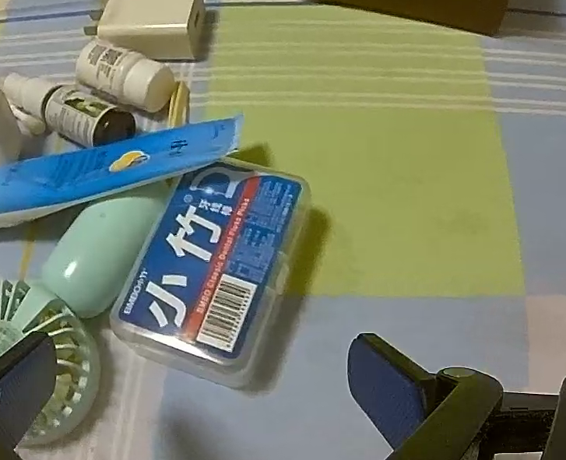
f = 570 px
the depth at point (58,279)? Tell me briefly. Roughly 217 millimetres from the viewpoint.
How far does point (198,420) lie from the point of view of this shot? Tell me briefly. Approximately 219 millimetres.
Camera distance of the toiletries near (126,178)? Tell me briefly. 226 millimetres.
So how far away from us is point (131,294) in this picture? Tell me briefly. Estimated at 210 millimetres.
